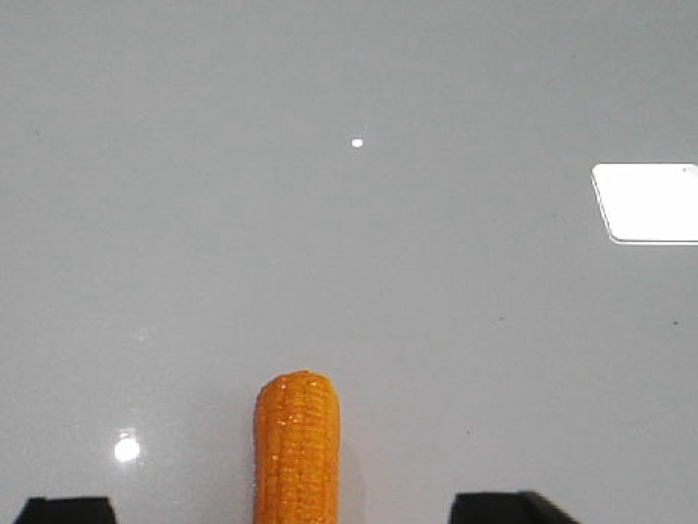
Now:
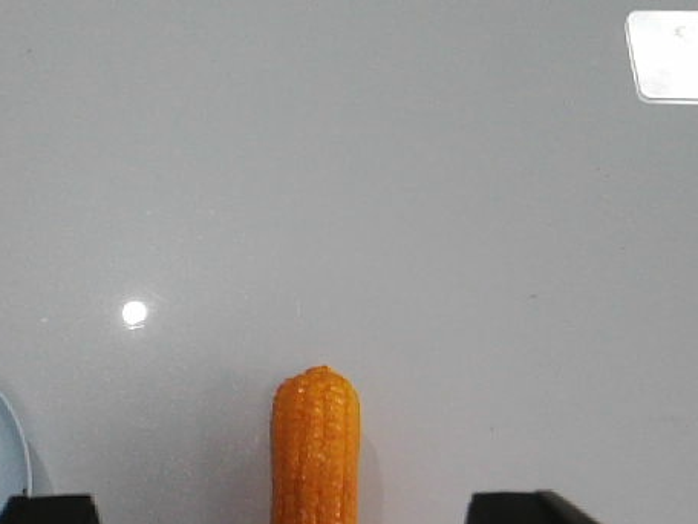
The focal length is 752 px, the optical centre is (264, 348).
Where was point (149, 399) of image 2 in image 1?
[138, 414]
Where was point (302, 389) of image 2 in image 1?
[284, 385]
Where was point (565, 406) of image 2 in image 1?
[536, 410]
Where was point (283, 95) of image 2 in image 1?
[266, 162]
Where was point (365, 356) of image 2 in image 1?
[344, 371]
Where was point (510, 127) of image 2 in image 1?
[470, 182]
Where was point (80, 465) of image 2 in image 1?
[70, 474]
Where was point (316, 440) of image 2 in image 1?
[296, 425]
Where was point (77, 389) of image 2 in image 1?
[69, 407]
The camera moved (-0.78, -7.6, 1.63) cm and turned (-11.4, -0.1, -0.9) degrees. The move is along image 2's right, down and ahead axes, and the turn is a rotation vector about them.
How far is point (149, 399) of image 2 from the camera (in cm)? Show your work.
In image 1: (138, 414)
Lens distortion: small
Corrected for the turn = (138, 414) rotated by (11.4, 0.1, 0.9) degrees = (139, 262)
Parallax in y = 262 - 399 = -137 px
Pixels from centre = 262 - 348 = -86 px
Depth = (focal length * move down - pixels from centre * move ahead) / parallax = (752 * (-7.6) - (-86) * 1.63) / (-137) = (-5715.2 - (-140.18)) / (-137) = -5575.02 / (-137) = 40.7 cm
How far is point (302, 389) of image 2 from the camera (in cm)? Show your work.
In image 1: (284, 385)
Lens distortion: small
Corrected for the turn = (284, 385) rotated by (11.4, 0.1, 0.9) degrees = (286, 235)
Parallax in y = 235 - 389 = -154 px
Pixels from centre = 235 - 348 = -113 px
Depth = (focal length * move down - pixels from centre * move ahead) / parallax = (752 * (-7.6) - (-113) * 1.63) / (-154) = (-5715.2 - (-184.19)) / (-154) = -5531.01 / (-154) = 35.9 cm
